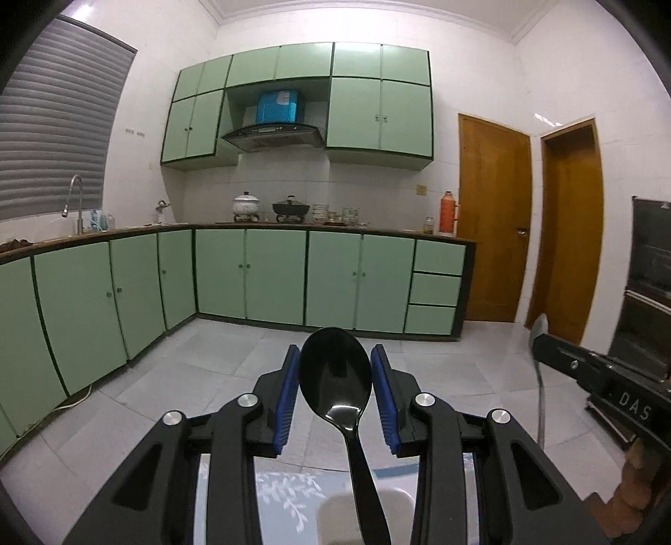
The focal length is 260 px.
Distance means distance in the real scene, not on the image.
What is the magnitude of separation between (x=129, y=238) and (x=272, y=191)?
1.360 meters

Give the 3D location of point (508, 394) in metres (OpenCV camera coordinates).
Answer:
(1.002, 0.632, 1.142)

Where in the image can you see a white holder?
(336, 518)

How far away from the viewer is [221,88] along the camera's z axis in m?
1.554

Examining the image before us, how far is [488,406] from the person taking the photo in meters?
1.065

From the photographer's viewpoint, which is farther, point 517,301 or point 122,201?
point 517,301

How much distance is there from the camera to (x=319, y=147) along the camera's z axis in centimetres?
202.0

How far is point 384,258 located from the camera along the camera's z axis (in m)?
1.708

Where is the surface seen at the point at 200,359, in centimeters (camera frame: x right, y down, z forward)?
(-81.5, 45.1, 136.2)

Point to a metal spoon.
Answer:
(541, 377)

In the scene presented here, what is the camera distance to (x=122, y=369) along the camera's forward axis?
1.061 metres

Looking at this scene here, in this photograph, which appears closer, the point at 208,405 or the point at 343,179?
the point at 208,405

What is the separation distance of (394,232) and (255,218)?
111.4 centimetres

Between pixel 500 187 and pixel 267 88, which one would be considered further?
pixel 500 187

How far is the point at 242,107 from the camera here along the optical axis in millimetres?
1931

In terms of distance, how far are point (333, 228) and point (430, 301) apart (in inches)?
33.78

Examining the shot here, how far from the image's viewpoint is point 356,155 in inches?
70.75

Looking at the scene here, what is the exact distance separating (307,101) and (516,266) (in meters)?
2.603

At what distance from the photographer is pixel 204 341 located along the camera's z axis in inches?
62.38

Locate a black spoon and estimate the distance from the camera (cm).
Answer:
[335, 373], 11.2 cm
